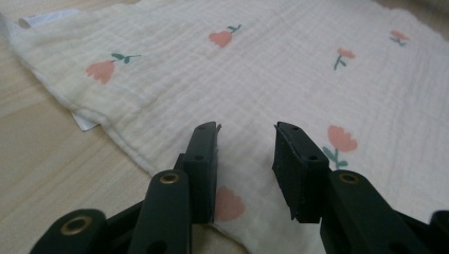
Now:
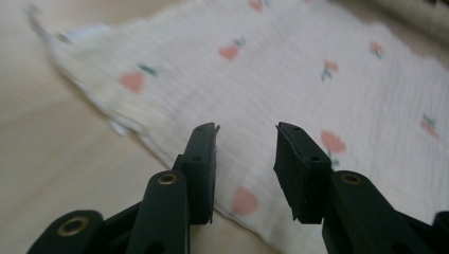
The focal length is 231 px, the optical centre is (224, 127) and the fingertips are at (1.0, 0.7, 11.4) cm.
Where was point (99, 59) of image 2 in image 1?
[64, 46]
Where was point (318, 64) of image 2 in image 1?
[329, 51]
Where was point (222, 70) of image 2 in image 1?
[212, 57]
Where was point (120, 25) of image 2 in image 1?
[93, 9]
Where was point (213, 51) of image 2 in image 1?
[201, 37]
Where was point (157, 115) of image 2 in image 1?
[127, 106]
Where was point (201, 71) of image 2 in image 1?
[186, 59]
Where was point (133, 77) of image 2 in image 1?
[104, 66]
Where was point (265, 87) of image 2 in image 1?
[263, 76]
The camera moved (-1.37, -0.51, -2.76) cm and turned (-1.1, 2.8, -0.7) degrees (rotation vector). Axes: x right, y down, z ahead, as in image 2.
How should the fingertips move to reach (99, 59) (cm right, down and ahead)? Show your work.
Same point in image 1: (64, 46)
Lens distortion: small
Corrected for the turn = (64, 46) rotated by (1.1, -2.8, 0.7) degrees = (47, 36)
Shift in x = 47 - 99 = -52 px
Pixels from centre = 47 - 224 = -177 px
Depth = (focal length * move right - pixels from centre * move ahead) / shift = (231 * (-1.37) - (-177) * (-2.76)) / (-52) = (-316.47 - 488.52) / (-52) = -804.99 / (-52) = 15.5 cm
Right of the camera = (x - centre x) * depth / focal length = (99 - 224) * 15.5 / 231 = -8.4 cm
Down from the camera = (y - centre y) * depth / focal length = (59 - 127) * 15.5 / 231 = -4.6 cm
From the fingertips = (right, down, depth) - fingertips = (-8.4, -4.6, 15.5) - (1.0, 0.7, 11.4) = (-9.4, -5.3, 4.1) cm
Between the fingers? no
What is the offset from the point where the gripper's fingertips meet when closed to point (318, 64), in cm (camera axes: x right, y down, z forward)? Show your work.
Same point in image 1: (329, 51)
Lens distortion: small
Corrected for the turn = (329, 51) rotated by (1.1, -2.8, 0.7) degrees = (317, 49)
Shift in y = 49 - 64 = -15 px
Pixels from centre = 49 - 127 = -78 px
Depth = (focal length * move down - pixels from centre * move ahead) / shift = (231 * (-0.51) - (-78) * (-2.76)) / (-15) = (-117.81 - 215.28) / (-15) = -333.09 / (-15) = 22.2 cm
Right of the camera = (x - centre x) * depth / focal length = (318 - 224) * 22.2 / 231 = 9.0 cm
Down from the camera = (y - centre y) * depth / focal length = (64 - 127) * 22.2 / 231 = -6.1 cm
From the fingertips = (right, down, depth) - fingertips = (9.0, -6.1, 22.2) - (1.0, 0.7, 11.4) = (8.0, -6.8, 10.8) cm
Between the fingers? no
